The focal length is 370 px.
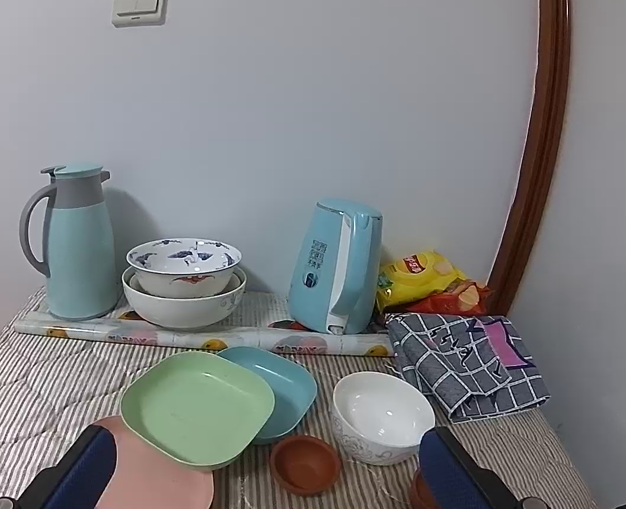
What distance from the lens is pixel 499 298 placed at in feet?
2.603

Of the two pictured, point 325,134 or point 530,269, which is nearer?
point 325,134

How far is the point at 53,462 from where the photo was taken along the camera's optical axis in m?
0.262

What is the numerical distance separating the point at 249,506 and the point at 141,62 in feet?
2.150

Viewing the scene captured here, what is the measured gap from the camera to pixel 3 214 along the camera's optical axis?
522mm

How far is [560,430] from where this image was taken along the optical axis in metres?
0.545

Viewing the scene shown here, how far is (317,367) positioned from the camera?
50.8 cm

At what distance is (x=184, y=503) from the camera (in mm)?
261

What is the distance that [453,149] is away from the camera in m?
0.681

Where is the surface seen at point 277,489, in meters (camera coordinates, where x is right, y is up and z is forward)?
(-0.031, -0.233, 0.309)

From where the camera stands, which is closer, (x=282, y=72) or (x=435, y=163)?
(x=282, y=72)

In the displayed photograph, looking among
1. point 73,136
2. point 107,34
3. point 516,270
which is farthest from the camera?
point 516,270

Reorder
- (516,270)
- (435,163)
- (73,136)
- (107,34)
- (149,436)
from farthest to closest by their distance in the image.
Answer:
(516,270) → (435,163) → (73,136) → (107,34) → (149,436)

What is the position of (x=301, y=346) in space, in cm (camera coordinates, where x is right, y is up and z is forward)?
(-1.6, -13.4, 51.9)

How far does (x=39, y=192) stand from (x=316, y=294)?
0.456m

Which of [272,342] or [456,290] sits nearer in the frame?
[272,342]

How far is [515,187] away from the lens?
2.423 ft

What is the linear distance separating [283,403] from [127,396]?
192mm

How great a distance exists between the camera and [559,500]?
32.5 cm

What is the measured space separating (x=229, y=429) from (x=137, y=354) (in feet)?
0.691

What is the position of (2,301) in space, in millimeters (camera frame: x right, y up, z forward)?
(-666, -66, 573)

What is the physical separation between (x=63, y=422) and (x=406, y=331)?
48.1cm

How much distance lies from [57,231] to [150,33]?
0.361 m
